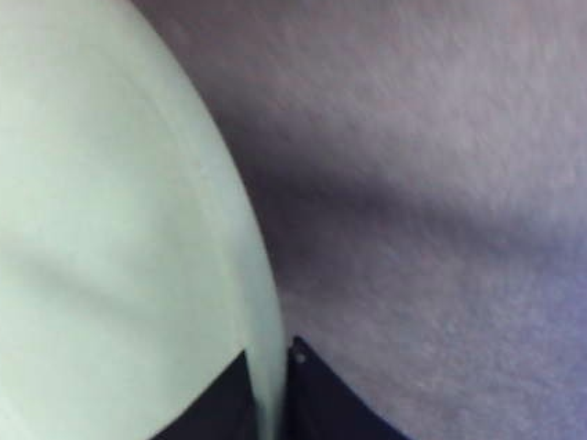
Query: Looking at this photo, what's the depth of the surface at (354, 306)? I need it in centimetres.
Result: 23.5 centimetres
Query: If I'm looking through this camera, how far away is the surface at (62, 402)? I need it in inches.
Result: 7.5 inches
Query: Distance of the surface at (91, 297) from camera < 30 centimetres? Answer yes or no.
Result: Yes
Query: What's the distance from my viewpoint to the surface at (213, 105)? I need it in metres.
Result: 0.254 metres
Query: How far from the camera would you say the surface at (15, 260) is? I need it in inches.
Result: 7.5 inches
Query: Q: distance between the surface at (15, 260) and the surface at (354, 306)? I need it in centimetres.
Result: 11.8 centimetres
